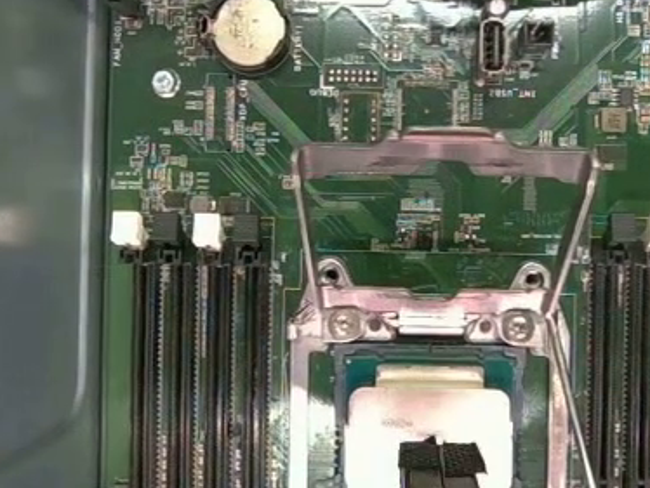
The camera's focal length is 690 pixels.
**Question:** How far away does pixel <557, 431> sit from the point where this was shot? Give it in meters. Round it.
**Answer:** roughly 0.19 m

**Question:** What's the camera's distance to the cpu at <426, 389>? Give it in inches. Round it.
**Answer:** roughly 7 in

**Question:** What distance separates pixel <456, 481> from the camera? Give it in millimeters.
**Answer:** roughly 136 mm

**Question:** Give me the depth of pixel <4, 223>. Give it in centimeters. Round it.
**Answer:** roughly 16 cm

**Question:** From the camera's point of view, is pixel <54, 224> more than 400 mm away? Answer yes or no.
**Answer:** no

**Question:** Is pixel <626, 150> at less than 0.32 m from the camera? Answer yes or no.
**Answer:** yes

